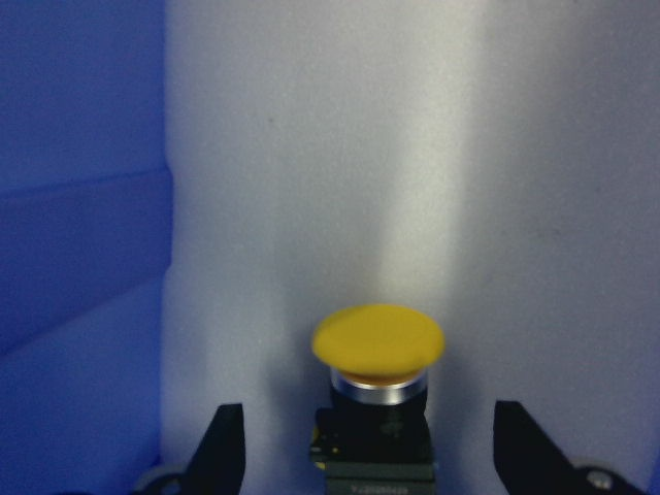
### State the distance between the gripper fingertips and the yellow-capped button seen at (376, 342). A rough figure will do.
4 centimetres

